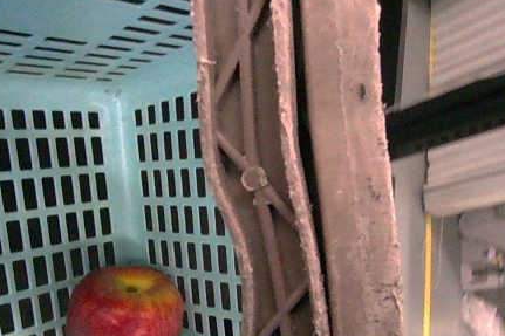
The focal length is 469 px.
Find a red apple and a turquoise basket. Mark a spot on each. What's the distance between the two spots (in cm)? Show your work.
Red apple: pixel (126, 322), depth: about 29.3 cm
Turquoise basket: pixel (1, 186), depth: about 30.1 cm
Gap in the image plane: about 12.1 cm
Depth gap = 30.1 - 29.3 = 0.8 cm
Straight-line distance = sqrt(gap in the image plane^2 + depth gap^2) = sqrt(12.1^2 + 0.8^2) = 12.1 cm
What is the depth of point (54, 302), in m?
0.330
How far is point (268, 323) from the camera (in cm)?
7.6
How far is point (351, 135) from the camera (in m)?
0.072
